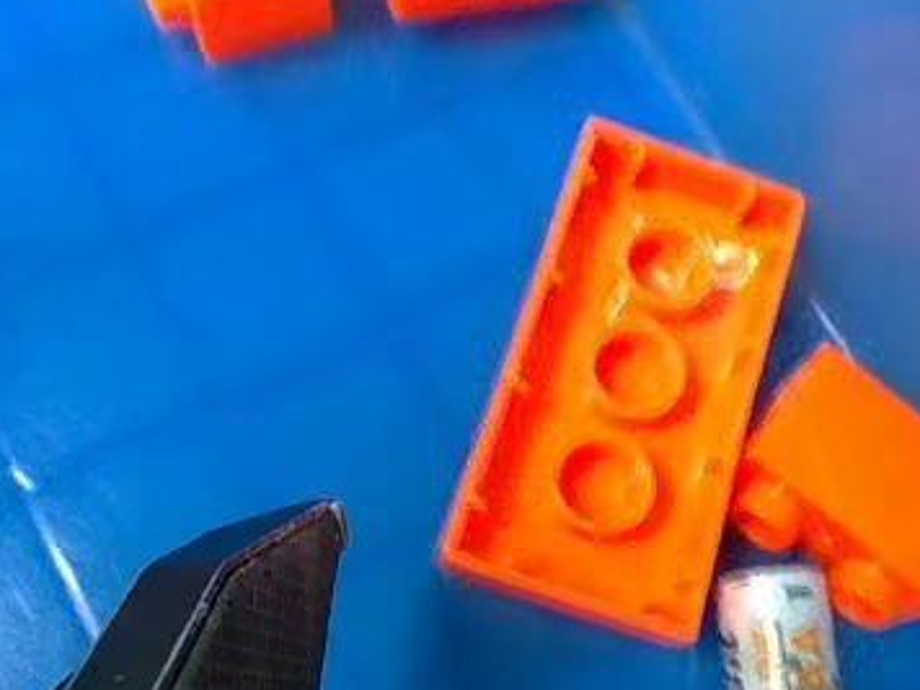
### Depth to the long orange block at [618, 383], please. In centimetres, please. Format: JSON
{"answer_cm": 12.5}

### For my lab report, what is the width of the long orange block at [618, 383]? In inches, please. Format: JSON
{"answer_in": 1.2}

